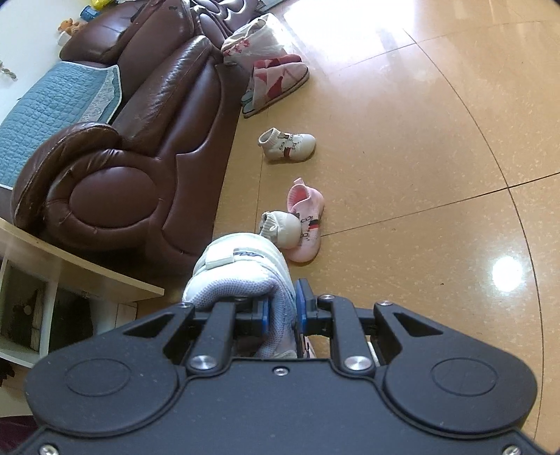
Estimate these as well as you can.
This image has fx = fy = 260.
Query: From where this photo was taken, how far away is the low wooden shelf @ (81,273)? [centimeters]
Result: 40 cm
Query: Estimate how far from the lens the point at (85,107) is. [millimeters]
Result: 745 mm
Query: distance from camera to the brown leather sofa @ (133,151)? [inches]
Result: 18 in
